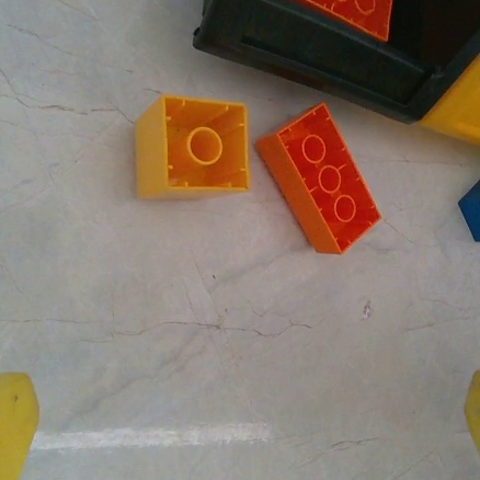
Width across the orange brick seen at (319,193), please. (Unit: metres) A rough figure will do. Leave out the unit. 0.04
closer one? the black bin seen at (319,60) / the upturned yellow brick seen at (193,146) upturned yellow brick
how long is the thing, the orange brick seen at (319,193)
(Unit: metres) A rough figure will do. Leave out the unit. 0.06
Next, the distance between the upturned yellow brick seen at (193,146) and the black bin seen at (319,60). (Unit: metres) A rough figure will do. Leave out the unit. 0.07
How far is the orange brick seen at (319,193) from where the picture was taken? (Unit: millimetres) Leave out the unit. 201
